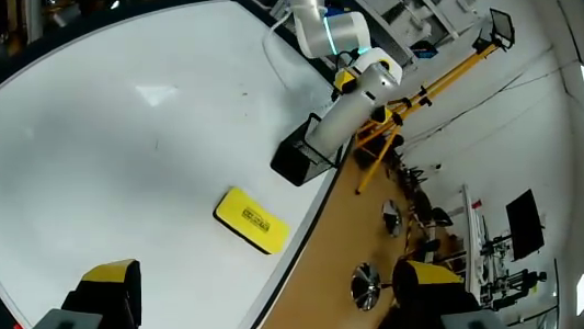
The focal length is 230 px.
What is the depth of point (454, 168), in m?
2.216
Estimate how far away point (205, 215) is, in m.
0.312
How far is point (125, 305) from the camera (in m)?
0.062
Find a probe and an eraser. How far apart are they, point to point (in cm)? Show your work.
Probe: pixel (352, 112), depth ≈ 29.2 cm
Eraser: pixel (251, 219), depth ≈ 32.3 cm
Difference in the image plane ≈ 20.2 cm
Depth difference = 32.3 − 29.2 = 3.1 cm
Straight-line distance = √(difference in the image plane² + depth difference²) = √(20.2² + 3.1²) = 20.4 cm
